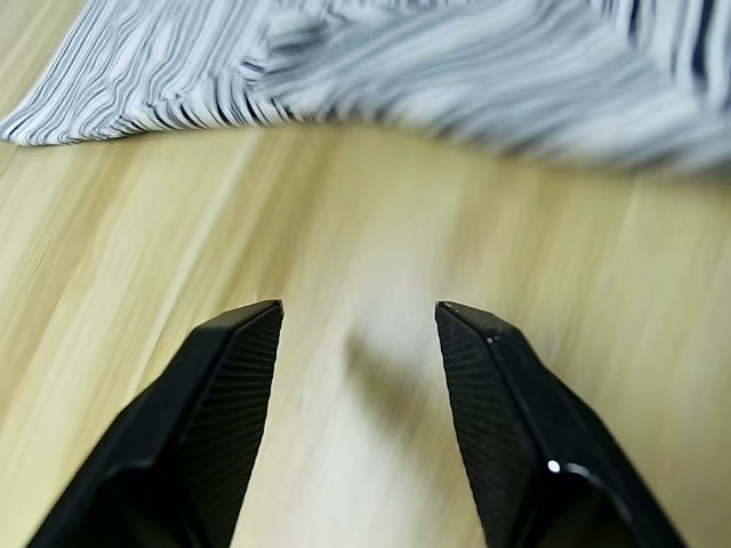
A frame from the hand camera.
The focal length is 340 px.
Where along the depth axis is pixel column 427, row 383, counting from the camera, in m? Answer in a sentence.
The distance from the camera to pixel column 427, row 383 is 0.113 m.

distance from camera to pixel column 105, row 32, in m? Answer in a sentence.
Pixel column 105, row 32 has a depth from the camera of 0.275 m.

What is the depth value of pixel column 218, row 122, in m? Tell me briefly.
The scene depth at pixel column 218, row 122 is 0.186 m.

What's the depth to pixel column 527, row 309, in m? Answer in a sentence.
Pixel column 527, row 309 has a depth from the camera of 0.111 m.

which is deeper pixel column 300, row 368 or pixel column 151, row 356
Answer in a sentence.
Of pixel column 300, row 368 and pixel column 151, row 356, the camera is farther from pixel column 151, row 356.

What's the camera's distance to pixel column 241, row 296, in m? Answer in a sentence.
Looking through the camera, pixel column 241, row 296 is about 0.153 m away.

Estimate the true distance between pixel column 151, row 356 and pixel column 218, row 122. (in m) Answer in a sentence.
The straight-line distance between pixel column 151, row 356 and pixel column 218, row 122 is 0.125 m.

